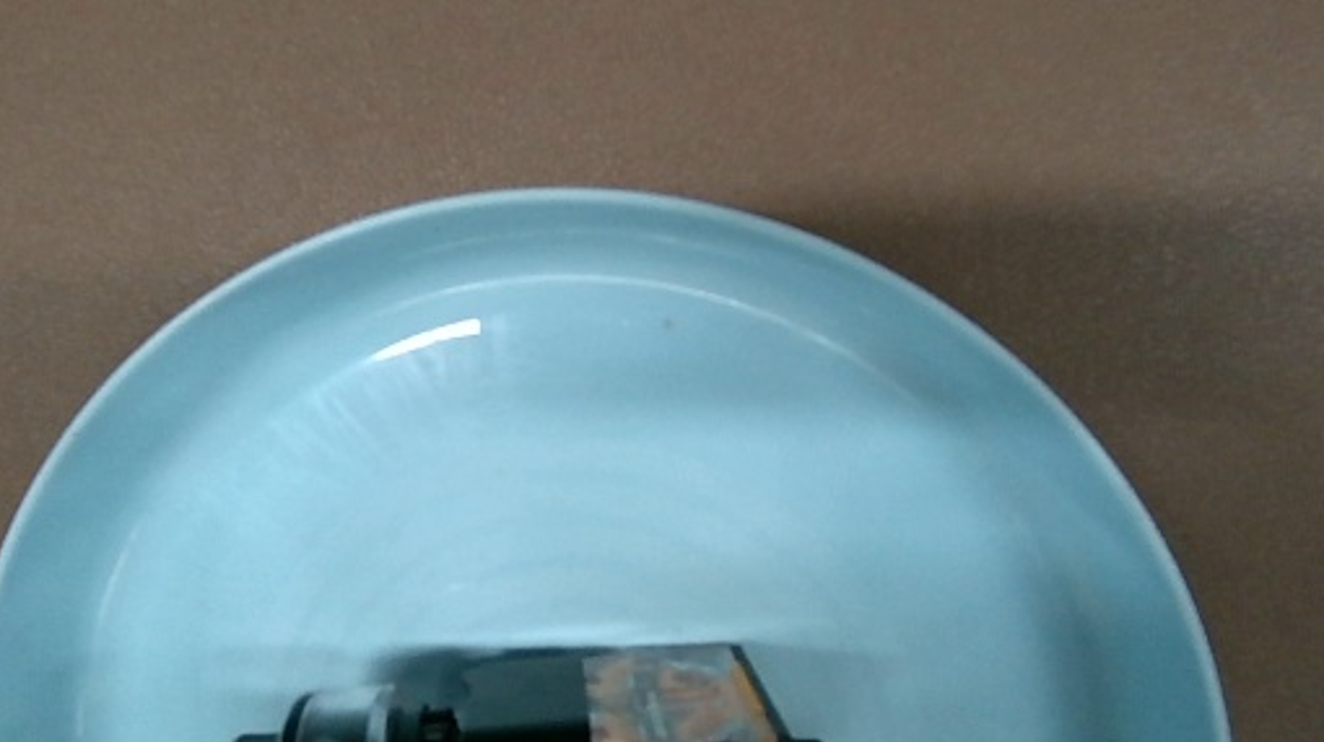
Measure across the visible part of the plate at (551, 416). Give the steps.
Real size: about 16.5 cm
Edges: (6, 540), (1176, 575)
Size in the image = sqrt((1176 - 6)^2 + (575 - 540)^2) = 1171 px
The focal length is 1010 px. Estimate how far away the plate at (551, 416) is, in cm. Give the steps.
Depth = focal length * real size / size in the image = 1010 * 16.5 / 1171 = 14.2 cm
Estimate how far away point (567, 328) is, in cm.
14.6
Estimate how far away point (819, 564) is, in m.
0.15
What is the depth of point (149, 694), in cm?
16.2
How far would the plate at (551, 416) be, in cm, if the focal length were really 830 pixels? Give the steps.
Depth = focal length * real size / size in the image = 830 * 16.5 / 1171 = 11.7 cm
